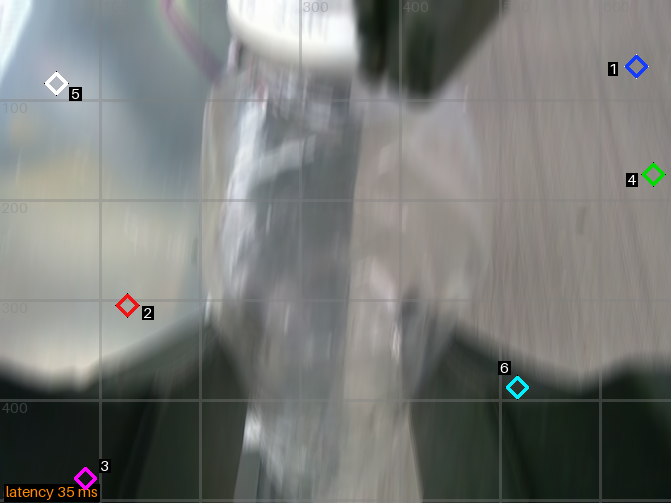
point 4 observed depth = 35 cm
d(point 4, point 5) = 65 cm
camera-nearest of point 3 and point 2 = Point 3
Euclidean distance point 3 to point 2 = 36 cm
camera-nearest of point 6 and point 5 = Point 6
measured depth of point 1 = 38 cm
